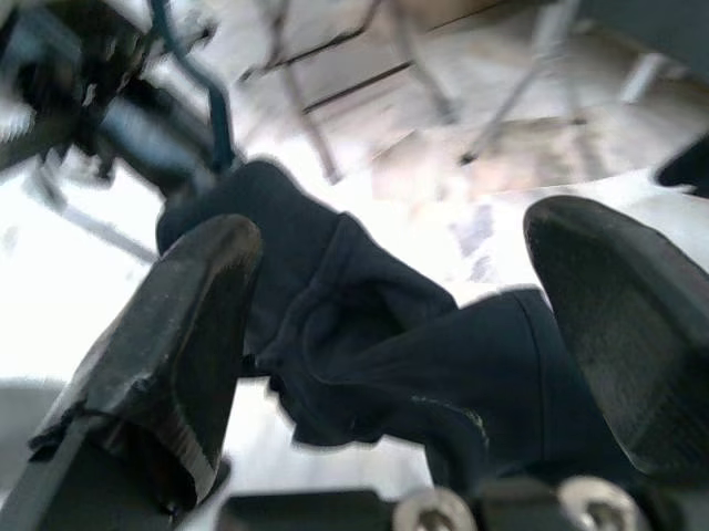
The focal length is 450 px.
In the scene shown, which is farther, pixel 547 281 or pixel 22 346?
pixel 22 346

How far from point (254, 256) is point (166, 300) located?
0.027 metres

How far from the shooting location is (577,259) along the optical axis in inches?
3.26

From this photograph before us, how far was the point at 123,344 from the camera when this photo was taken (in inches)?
2.50

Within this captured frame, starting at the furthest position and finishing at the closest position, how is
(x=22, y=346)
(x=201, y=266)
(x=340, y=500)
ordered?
1. (x=22, y=346)
2. (x=201, y=266)
3. (x=340, y=500)

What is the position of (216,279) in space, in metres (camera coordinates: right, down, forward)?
(-0.022, 0.003, 0.070)

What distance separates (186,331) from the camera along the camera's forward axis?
6.2cm

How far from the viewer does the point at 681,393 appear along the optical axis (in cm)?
6.4

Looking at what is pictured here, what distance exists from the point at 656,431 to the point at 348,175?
46.70 inches

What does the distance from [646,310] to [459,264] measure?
3.342ft

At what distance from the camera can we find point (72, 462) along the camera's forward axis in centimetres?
6.5

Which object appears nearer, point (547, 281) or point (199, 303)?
point (199, 303)

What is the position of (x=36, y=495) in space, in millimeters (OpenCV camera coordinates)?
(-44, 32, 62)

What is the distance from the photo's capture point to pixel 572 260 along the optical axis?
0.084 m

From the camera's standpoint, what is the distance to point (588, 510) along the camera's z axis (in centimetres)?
5.0

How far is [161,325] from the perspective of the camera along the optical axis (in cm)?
6.2

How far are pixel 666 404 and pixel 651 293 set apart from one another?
0.015 m

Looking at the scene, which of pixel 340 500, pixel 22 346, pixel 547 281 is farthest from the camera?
pixel 22 346

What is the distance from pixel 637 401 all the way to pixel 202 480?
7.0 cm

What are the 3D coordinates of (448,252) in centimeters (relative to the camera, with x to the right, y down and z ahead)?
(22.3, -2.0, 108.1)

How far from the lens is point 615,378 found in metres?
0.073

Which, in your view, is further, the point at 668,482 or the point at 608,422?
the point at 608,422

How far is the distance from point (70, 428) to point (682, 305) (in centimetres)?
9.1
